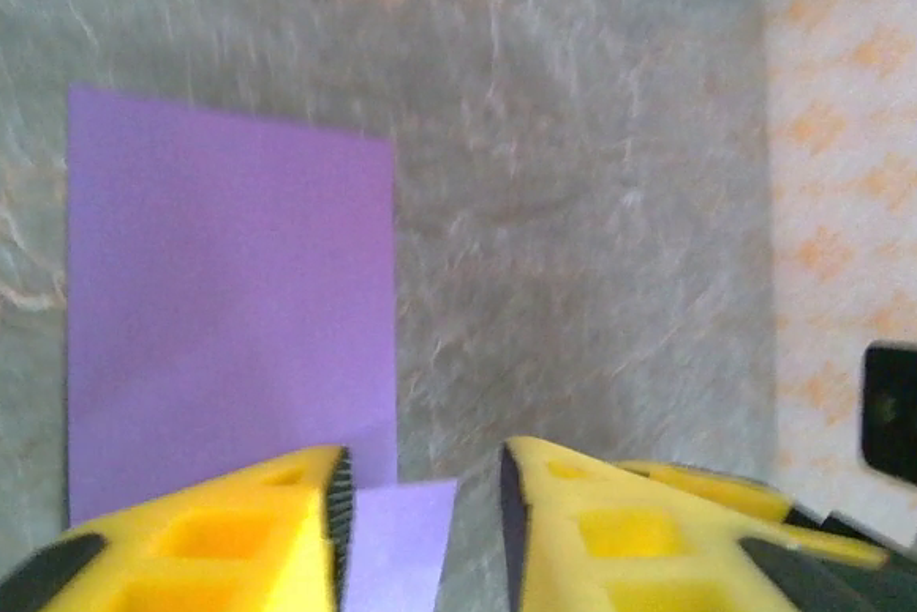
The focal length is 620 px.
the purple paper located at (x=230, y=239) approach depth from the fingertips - 73 millimeters
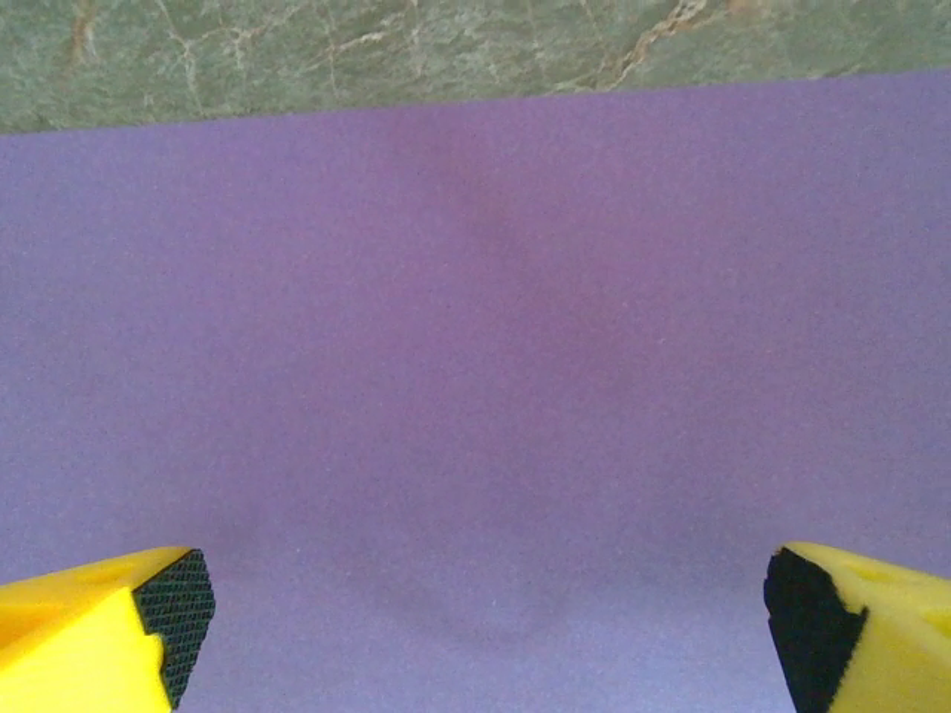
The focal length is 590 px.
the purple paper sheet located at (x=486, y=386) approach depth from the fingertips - 27 millimeters
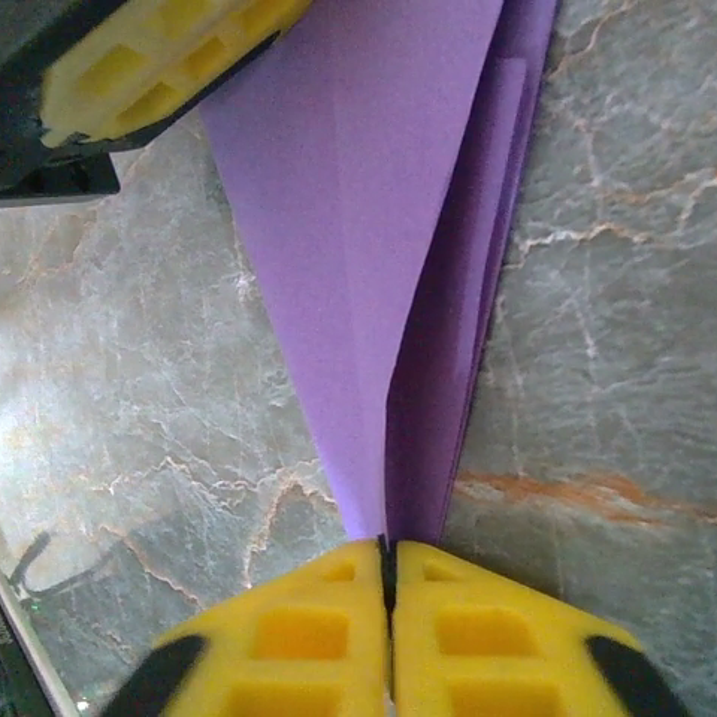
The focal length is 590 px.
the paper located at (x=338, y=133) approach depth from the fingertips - 32 millimeters
